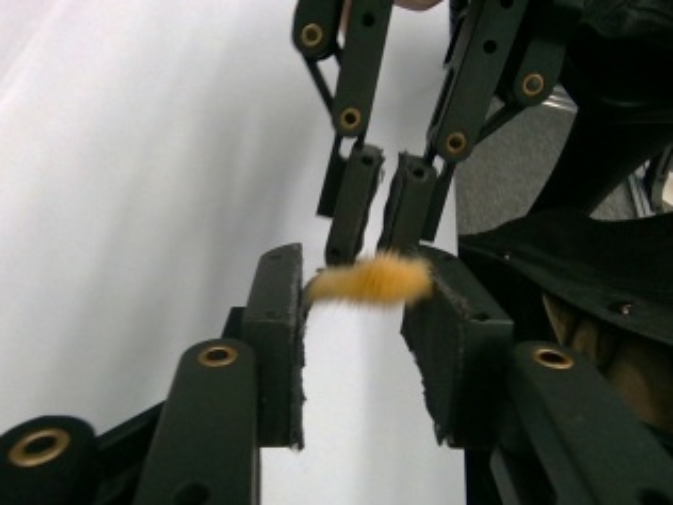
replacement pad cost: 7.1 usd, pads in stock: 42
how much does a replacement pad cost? a replacement pad costs 7.1 usd.
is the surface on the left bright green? no, it's white.
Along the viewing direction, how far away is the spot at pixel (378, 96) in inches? 12 in
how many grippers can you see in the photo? there are two grippers.
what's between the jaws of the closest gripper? it's got a small fuzzy yellow-orange thing between its jaws.
